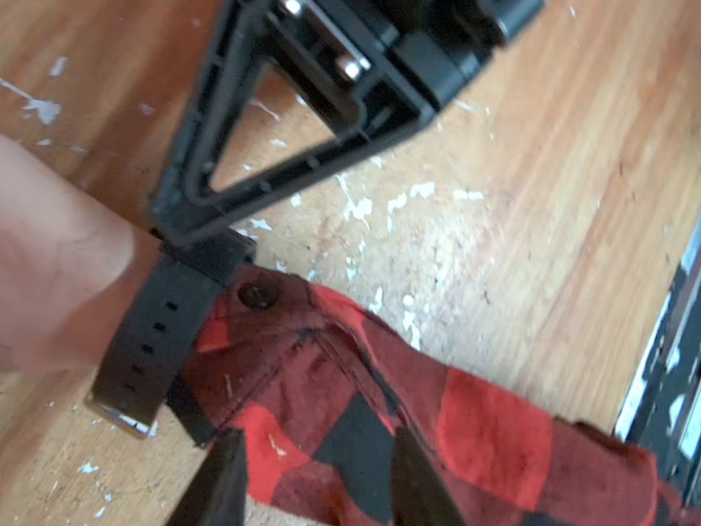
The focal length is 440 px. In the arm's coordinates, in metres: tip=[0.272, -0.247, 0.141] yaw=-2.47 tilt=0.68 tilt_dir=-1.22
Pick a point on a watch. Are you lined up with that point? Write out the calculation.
Watch: pixel (152, 345)
Where the gripper would land, going straight down: (279, 396)
Offset right in the image ≈ -0.039 m
Offset up in the image ≈ 0.015 m
Image right, in the arm's axes = (cos(yaw), sin(yaw)) = (cos(-2.47), sin(-2.47)) = (-0.783, -0.622)
Image up, in the arm's axes = (-sin(yaw), cos(yaw)) = (0.622, -0.783)
Move = offset right * image right + offset up * image up = -0.039 * (-0.783, -0.622) + 0.015 * (0.622, -0.783) = (0.040, 0.013) m
Goal = tip + move = (0.272, -0.247) + (0.040, 0.013) = (0.312, -0.234) m
Length of the move = sqrt(0.040^2 + 0.013^2) = 0.042 m
Lined up (within 0.02 m)? 0.042 >= 0.02, so no
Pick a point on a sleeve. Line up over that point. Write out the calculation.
Sleeve: pixel (301, 372)
Where the gripper would land, going straight down: (279, 396)
Offset right in the image ≈ 0.006 m
Offset up in the image ≈ 0.006 m
Image right, in the arm's axes = (cos(yaw), sin(yaw)) = (cos(-2.47), sin(-2.47)) = (-0.783, -0.622)
Image up, in the arm's axes = (-sin(yaw), cos(yaw)) = (0.622, -0.783)
Move = offset right * image right + offset up * image up = 0.006 * (-0.783, -0.622) + 0.006 * (0.622, -0.783) = (-0.001, -0.008) m
Goal = tip + move = (0.272, -0.247) + (-0.001, -0.008) = (0.271, -0.255) m
Length of the move = sqrt((-0.001)^2 + (-0.008)^2) = 0.008 m
Lined up already (within 0.02 m)? 0.008 < 0.02, so yes
